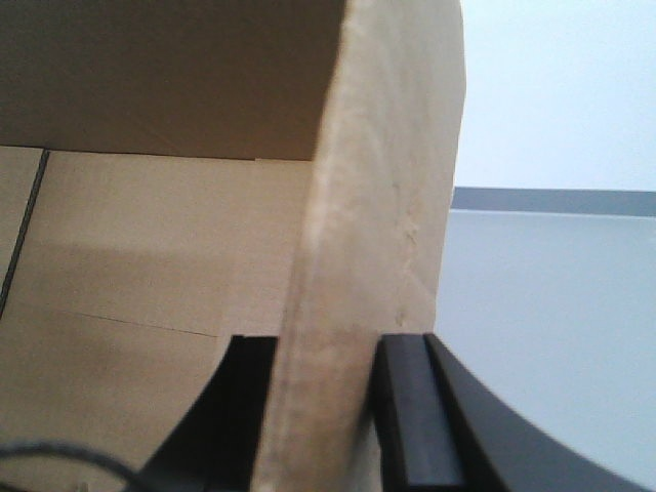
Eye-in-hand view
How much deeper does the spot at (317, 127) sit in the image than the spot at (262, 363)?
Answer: 8.5 in.
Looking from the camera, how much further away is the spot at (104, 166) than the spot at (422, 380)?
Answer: 13.0 in.
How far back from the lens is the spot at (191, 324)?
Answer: 14.2 in.
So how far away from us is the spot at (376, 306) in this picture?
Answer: 4.3 in.
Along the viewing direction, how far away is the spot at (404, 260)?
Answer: 5.6 in.
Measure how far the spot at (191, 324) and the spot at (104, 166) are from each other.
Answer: 6.3 in.
